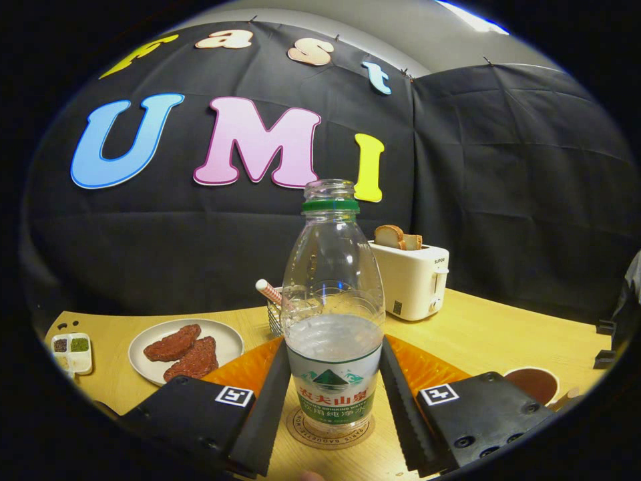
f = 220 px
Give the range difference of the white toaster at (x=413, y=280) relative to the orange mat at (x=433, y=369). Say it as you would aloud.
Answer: Thirty centimetres
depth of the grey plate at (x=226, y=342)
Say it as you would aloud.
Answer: Thirty centimetres
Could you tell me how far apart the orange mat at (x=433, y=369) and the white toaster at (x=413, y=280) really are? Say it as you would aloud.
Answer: Thirty-two centimetres
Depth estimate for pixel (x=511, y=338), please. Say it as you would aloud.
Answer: Twenty-six centimetres
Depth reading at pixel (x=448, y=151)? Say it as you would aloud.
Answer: Eighty-five centimetres
